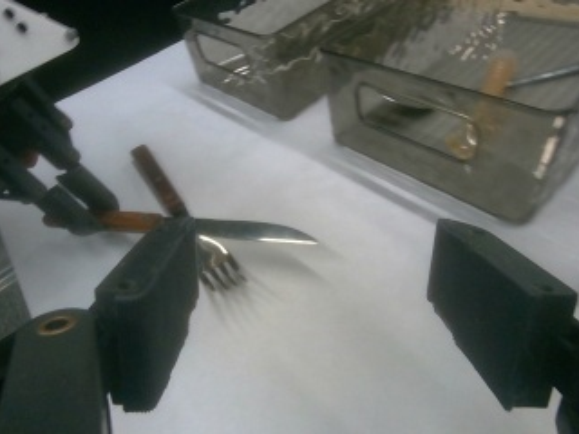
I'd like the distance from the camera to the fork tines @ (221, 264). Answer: roughly 245 mm
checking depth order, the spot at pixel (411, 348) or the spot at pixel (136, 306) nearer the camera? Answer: the spot at pixel (136, 306)
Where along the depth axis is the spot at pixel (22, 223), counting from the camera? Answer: roughly 315 mm
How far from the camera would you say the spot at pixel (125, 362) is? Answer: roughly 66 mm
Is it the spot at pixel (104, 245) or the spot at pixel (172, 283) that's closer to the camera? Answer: the spot at pixel (172, 283)
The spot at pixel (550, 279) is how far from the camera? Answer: roughly 71 mm
